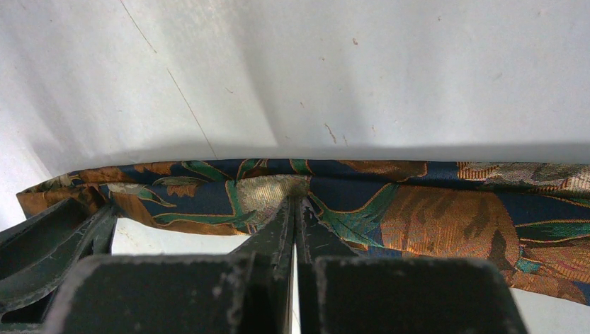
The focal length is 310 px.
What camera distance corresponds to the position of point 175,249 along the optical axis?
0.22 metres

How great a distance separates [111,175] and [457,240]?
0.656 ft

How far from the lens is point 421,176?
4.58 inches

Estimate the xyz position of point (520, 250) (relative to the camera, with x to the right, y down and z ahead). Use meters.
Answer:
(0.079, 0.029, 0.106)

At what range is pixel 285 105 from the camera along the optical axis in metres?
0.13

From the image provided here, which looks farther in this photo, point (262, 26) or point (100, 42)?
point (100, 42)

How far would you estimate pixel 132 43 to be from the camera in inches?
6.00

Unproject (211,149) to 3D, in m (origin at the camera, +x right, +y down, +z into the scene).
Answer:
(-0.045, -0.009, 0.164)

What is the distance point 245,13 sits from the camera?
0.12 metres

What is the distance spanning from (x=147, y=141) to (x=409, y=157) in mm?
147

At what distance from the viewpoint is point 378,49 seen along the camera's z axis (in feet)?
0.36

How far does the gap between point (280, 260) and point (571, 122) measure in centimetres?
10.1

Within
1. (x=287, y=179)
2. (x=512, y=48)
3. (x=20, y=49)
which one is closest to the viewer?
(x=512, y=48)

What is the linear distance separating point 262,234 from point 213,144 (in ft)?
0.27

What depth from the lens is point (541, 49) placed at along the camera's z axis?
0.09 metres

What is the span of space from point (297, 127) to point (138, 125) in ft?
0.34

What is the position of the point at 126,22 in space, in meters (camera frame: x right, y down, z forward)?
(-0.082, -0.071, 0.148)

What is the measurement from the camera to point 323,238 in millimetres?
91

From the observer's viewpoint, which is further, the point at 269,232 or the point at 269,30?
the point at 269,30

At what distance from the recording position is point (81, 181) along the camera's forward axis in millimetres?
216

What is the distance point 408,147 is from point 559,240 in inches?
2.27

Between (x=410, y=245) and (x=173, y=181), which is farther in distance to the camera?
(x=173, y=181)

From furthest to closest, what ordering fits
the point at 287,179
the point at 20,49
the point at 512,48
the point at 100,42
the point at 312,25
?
1. the point at 20,49
2. the point at 100,42
3. the point at 287,179
4. the point at 312,25
5. the point at 512,48
